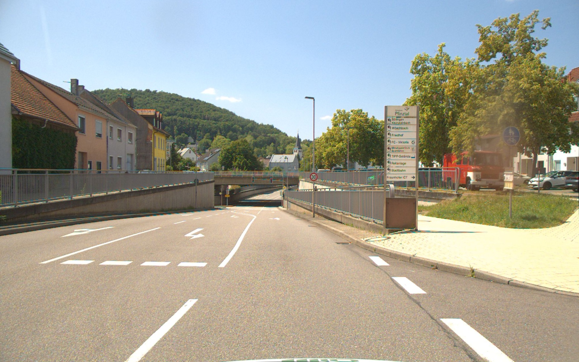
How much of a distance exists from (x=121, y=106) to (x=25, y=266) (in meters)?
67.3

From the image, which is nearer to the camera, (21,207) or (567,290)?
(567,290)

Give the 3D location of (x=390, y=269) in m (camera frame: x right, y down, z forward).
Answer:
(1.88, 1.70, 9.55)

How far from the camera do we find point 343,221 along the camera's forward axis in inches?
921

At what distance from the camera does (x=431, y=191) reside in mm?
27216

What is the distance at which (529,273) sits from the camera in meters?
8.29

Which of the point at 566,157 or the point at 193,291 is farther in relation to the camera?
the point at 566,157

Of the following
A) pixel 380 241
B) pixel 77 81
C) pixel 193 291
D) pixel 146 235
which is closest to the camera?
pixel 193 291

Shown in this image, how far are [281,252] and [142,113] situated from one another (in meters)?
66.7

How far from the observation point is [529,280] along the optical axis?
7867 millimetres

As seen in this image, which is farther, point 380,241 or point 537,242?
point 380,241

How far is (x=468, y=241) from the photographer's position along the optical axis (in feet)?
39.6

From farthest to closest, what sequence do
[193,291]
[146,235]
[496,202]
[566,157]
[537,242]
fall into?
[566,157] > [496,202] > [146,235] > [537,242] > [193,291]

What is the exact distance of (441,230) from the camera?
564 inches

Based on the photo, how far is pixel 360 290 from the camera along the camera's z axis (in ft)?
24.5

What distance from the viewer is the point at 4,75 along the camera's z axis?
28.3 metres

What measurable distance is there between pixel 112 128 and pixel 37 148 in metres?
19.8

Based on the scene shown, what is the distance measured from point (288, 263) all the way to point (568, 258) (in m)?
5.49

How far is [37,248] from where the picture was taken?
11545 mm

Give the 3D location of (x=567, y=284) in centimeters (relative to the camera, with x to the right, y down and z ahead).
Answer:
(424, 158, 755)

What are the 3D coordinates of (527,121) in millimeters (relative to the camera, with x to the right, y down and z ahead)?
(12668, -2928, 26456)

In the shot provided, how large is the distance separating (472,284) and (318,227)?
52.5 feet

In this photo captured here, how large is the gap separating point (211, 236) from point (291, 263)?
6444 millimetres
